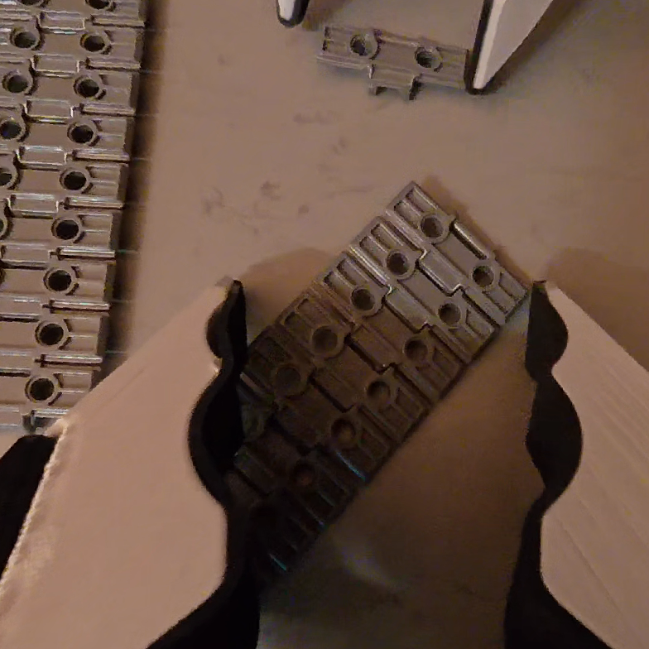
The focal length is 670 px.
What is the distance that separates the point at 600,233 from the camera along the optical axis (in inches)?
6.38

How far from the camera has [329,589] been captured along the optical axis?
0.138 metres

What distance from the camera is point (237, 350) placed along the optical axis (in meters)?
0.128

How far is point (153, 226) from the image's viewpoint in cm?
16.5

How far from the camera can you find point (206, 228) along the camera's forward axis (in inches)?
6.48

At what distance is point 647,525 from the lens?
2.95 inches

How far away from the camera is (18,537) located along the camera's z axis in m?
0.080

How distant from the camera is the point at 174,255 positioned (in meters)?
0.163
